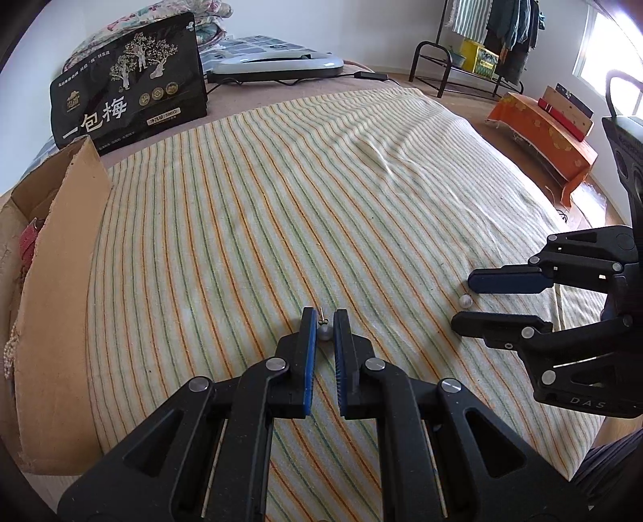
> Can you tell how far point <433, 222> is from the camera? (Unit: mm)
Estimated at 172 millimetres.
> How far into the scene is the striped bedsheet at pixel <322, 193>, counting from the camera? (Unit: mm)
177 millimetres, roughly.
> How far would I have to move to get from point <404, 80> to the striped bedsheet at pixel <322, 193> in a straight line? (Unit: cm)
Just about 192 centimetres.
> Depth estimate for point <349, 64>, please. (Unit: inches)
It's 18 inches away.
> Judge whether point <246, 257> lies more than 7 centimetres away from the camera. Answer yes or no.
yes
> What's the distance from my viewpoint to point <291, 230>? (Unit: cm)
The depth is 16 centimetres.
